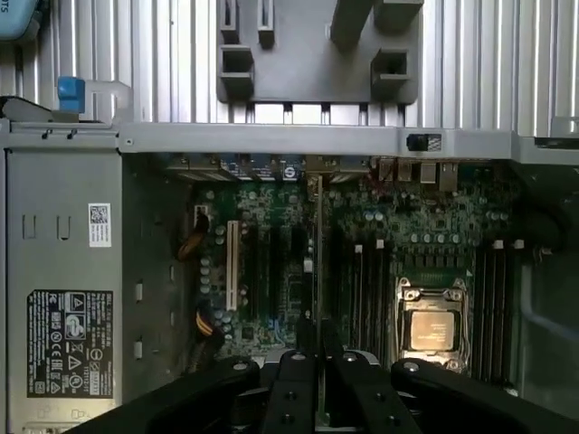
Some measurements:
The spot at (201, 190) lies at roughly 35 cm from the camera.
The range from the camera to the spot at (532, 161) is 22 cm.
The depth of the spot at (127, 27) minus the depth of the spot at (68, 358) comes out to 16 cm.
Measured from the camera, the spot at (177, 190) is 31 cm away.
